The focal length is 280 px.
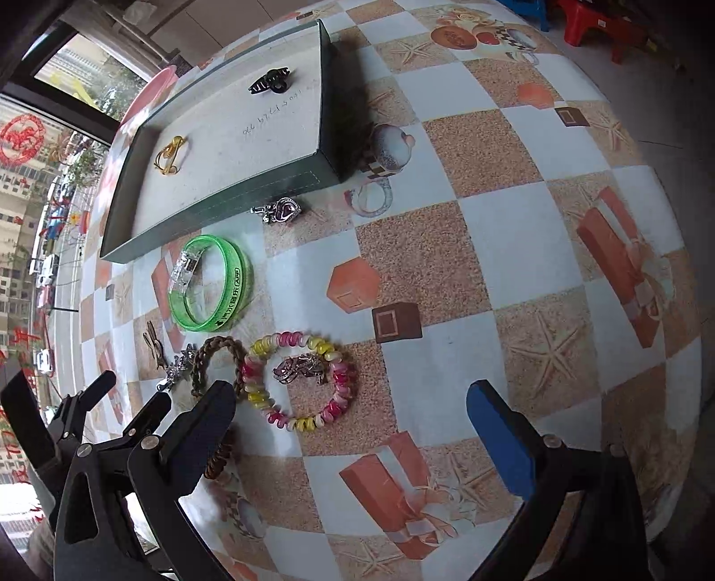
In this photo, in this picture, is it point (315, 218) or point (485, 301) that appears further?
point (315, 218)

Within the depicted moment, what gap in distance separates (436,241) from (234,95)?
10.72 inches

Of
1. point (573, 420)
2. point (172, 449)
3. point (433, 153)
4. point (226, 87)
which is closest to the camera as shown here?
point (172, 449)

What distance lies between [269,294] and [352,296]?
0.057m

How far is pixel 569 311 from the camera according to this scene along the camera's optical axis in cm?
11.7

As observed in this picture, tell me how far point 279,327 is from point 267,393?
4.4 centimetres

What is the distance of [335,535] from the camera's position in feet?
0.468

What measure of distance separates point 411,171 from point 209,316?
17.6 centimetres

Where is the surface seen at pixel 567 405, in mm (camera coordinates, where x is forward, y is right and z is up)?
(111, 123, -56)

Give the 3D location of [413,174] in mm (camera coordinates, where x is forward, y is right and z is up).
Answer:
(153, 39, 80)

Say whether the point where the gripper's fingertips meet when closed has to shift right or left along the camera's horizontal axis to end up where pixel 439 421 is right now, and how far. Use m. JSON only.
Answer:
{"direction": "right", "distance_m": 0.048}

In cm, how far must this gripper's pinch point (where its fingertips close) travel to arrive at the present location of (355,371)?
2.4

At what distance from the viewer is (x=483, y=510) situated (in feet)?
0.386

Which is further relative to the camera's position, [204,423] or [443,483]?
[443,483]

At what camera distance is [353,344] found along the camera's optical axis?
15.5 cm

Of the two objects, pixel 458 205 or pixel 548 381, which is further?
pixel 458 205

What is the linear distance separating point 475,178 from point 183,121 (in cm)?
35.0

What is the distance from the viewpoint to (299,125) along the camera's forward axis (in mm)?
181

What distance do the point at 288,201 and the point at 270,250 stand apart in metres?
0.036

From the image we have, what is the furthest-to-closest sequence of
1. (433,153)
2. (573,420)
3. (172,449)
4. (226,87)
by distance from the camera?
1. (226,87)
2. (433,153)
3. (573,420)
4. (172,449)

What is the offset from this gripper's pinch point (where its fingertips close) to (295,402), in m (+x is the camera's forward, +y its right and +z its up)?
(0.033, -0.035, -0.024)

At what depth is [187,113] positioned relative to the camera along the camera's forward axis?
248 millimetres

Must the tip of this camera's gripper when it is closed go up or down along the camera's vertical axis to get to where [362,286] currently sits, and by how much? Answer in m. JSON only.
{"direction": "up", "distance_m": 0.047}

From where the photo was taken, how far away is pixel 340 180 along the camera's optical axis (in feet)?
0.550

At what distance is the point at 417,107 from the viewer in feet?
0.513

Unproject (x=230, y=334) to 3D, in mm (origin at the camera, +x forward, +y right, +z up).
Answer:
(182, -85, -21)

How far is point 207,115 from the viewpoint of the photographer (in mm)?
228
